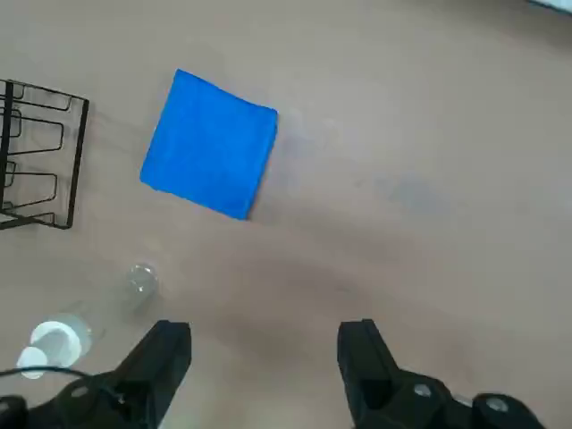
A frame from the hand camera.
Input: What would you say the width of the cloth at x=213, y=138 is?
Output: I'd put it at 17.8 centimetres.
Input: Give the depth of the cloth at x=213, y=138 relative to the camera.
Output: Maybe 54.2 centimetres.
